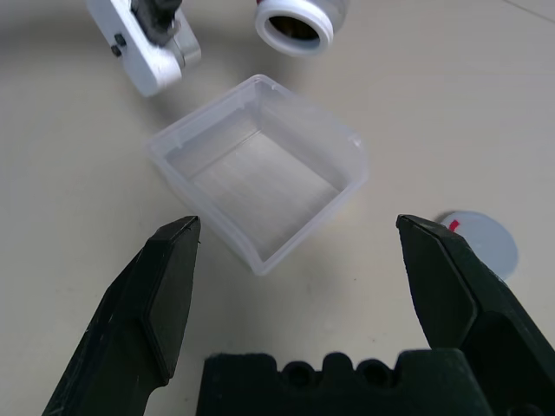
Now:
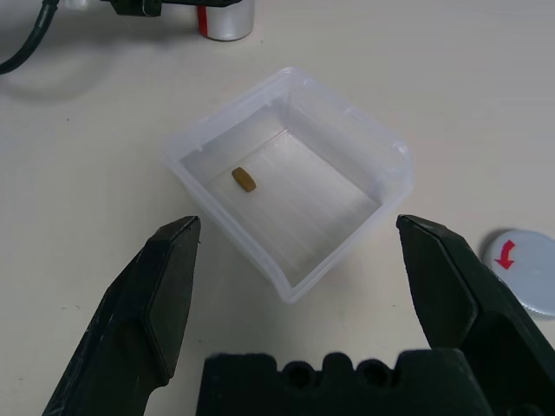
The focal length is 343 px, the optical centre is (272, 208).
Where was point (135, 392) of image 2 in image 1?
on the gripper
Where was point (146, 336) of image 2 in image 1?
on the gripper
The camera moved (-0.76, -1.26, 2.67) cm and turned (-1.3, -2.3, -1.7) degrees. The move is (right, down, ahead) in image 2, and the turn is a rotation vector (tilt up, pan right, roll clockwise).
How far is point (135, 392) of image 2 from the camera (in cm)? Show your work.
In image 1: it moves with the camera, so can't triangulate
Estimated depth ≈ 8.0 cm
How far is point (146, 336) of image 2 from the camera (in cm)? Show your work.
In image 1: it moves with the camera, so can't triangulate
Estimated depth ≈ 8.1 cm
